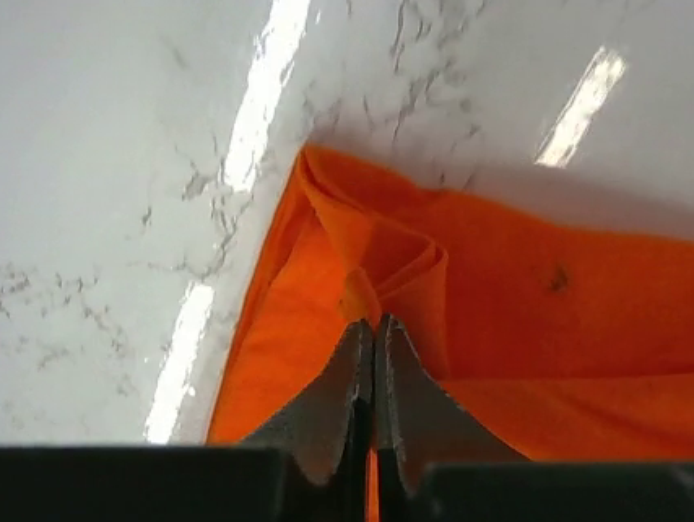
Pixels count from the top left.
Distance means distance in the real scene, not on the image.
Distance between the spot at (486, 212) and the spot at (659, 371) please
Measured point to point, the spot at (486, 212) and the spot at (659, 371) are 0.078 m apart.
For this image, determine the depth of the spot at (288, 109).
Relative to the camera, the spot at (288, 109) sits at a depth of 0.180 m.
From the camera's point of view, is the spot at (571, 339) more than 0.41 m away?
no
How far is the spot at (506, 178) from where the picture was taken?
The depth at the spot at (506, 178) is 0.181 m.
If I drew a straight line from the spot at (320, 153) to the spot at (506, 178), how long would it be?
The distance from the spot at (320, 153) to the spot at (506, 178) is 0.054 m.
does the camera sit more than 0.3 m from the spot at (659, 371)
no
